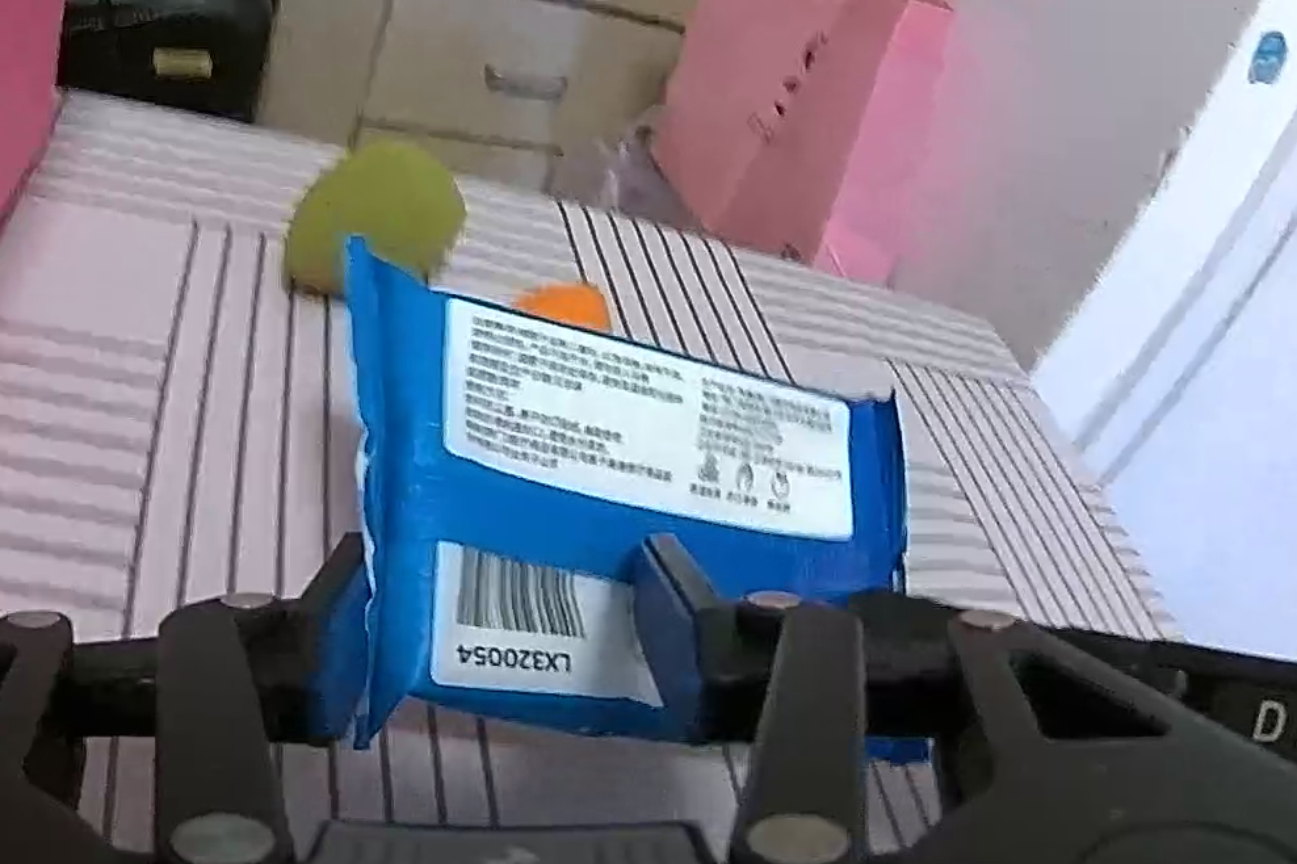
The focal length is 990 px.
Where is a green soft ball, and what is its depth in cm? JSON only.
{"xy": [393, 194], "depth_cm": 27.2}
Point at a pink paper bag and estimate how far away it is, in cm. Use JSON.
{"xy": [793, 135], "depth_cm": 74.8}
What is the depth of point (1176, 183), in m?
0.494
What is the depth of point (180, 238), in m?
0.275
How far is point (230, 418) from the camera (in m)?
0.229
